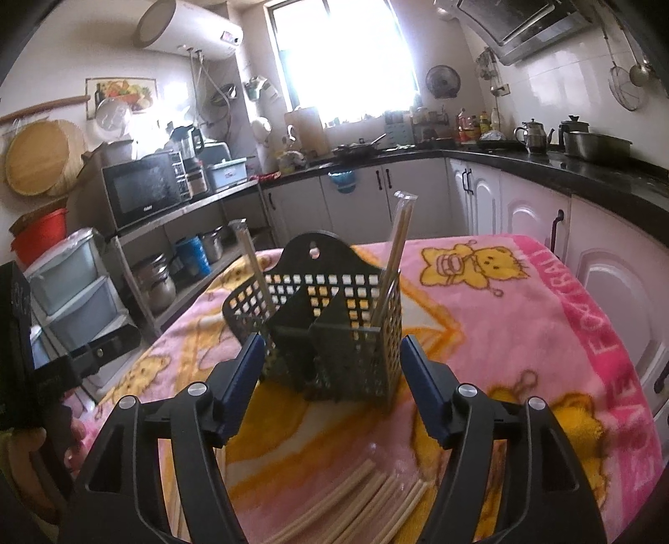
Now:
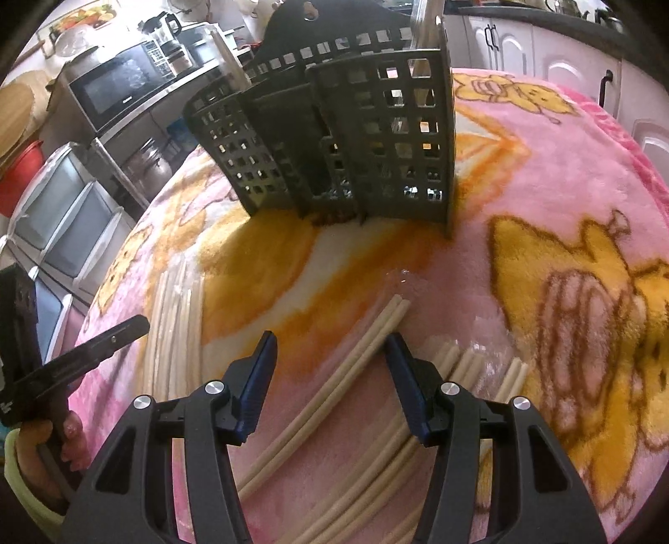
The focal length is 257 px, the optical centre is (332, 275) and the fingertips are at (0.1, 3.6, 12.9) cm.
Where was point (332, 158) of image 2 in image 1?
[319, 367]
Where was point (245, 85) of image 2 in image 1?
[264, 291]
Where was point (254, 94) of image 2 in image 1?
[275, 322]
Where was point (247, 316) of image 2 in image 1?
[259, 451]
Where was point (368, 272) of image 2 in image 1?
[338, 432]
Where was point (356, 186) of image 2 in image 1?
[333, 382]
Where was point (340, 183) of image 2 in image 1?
[323, 378]
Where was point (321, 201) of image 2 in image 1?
[311, 386]
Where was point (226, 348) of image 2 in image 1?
[244, 467]
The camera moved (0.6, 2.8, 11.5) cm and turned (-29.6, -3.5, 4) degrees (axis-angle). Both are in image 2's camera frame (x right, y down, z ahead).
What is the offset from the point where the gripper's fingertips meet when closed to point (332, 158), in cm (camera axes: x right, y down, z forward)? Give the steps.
Match in image 1: (319, 367)
Lens distortion: too large to triangulate
Depth by eye ≈ 14.0 cm
Right of the camera ≈ 0.0 cm
Down from the camera ≈ -6.9 cm
From the fingertips = (right, down, depth) - fingertips = (0.0, -6.9, 14.0) - (0.1, 3.6, 12.9) = (-0.1, -10.5, 1.1) cm
Between the fingers? no
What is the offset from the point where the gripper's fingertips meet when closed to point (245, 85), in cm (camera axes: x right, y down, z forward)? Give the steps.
Match in image 1: (264, 291)
Lens distortion: too large to triangulate
Depth by eye ≈ 16.5 cm
Right of the camera ≈ -7.4 cm
Down from the camera ≈ -16.1 cm
From the fingertips = (right, down, depth) - fingertips = (-7.4, -16.1, 16.5) - (0.1, 3.6, 12.9) = (-7.5, -19.7, 3.6) cm
Between the fingers? no
